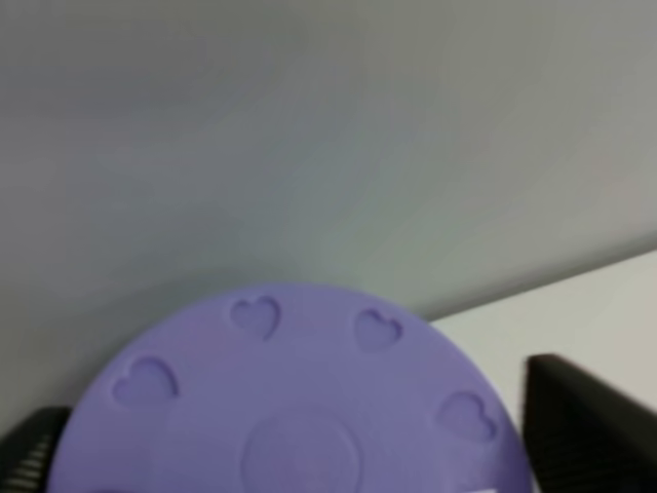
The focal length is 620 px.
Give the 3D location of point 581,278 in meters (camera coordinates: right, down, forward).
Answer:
(0.088, 0.013, 0.218)

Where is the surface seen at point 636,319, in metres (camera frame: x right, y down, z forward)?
(0.101, 0.025, 0.207)

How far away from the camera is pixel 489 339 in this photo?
194 millimetres

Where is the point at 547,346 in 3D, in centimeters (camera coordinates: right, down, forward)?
(6.8, 3.2, 19.5)

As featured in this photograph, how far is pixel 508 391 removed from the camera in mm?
181

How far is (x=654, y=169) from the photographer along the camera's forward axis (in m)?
0.198

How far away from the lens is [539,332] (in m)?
0.199

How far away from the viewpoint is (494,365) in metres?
0.187

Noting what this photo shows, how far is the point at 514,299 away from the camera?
0.208 m

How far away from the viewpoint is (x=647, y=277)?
222mm

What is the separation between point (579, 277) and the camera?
21.9cm

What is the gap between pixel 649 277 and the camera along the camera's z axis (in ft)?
0.729
